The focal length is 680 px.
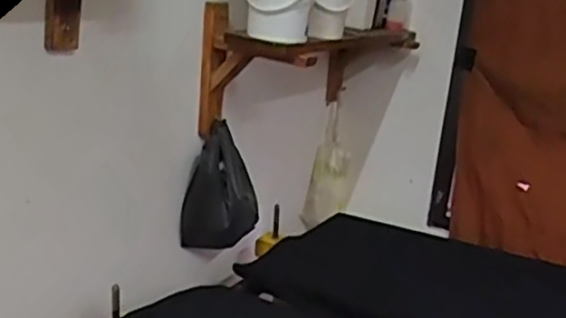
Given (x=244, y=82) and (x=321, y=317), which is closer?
(x=321, y=317)

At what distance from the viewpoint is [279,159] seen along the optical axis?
172.2 centimetres

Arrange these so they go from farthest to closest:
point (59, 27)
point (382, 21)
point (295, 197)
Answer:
point (295, 197) > point (382, 21) > point (59, 27)

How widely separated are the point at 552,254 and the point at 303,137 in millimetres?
640

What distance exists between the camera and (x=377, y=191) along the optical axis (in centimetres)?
176.9

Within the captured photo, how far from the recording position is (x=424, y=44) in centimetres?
161.9

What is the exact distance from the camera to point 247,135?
168.6 cm

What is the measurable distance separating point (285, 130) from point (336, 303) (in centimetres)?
59.3

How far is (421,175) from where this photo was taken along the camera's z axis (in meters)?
1.734

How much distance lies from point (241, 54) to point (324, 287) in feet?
1.482

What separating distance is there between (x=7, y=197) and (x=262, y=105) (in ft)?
2.581

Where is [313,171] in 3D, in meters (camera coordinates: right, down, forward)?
(0.080, 0.033, 1.764)

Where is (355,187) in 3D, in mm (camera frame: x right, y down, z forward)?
(190, 74, 1781)

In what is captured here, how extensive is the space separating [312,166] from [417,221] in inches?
12.11

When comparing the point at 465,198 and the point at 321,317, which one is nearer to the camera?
the point at 321,317

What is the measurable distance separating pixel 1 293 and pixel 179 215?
378 mm

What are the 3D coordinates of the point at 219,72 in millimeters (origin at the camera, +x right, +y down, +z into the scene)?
(-118, -162, 1262)

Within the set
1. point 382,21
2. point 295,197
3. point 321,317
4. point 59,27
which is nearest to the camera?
point 59,27

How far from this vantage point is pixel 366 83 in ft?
5.474

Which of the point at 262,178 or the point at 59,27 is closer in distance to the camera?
the point at 59,27

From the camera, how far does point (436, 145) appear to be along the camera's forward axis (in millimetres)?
1706

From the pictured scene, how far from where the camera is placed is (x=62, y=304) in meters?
1.067

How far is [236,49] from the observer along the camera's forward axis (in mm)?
1200
